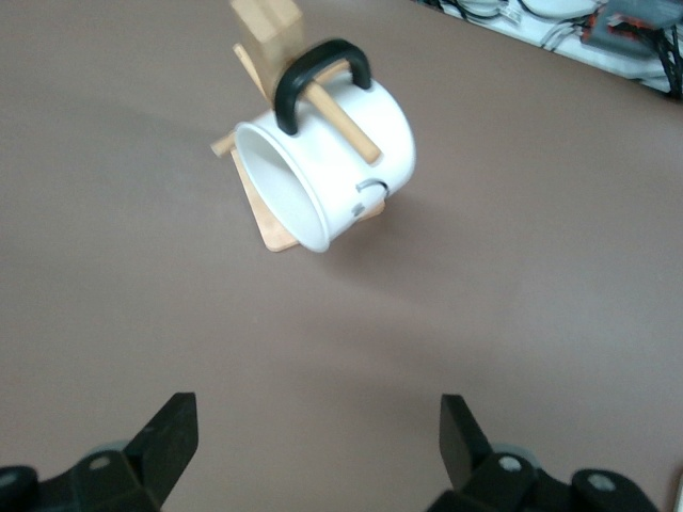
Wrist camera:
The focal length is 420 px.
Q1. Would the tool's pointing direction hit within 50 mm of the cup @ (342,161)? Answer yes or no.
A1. no

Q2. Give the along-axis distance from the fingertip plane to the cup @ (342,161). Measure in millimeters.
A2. 86 mm

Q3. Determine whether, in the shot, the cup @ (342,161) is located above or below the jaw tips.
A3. above

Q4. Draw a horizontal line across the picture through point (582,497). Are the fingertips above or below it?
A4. above

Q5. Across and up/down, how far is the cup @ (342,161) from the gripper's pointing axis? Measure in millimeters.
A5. 9 mm right and 112 mm up

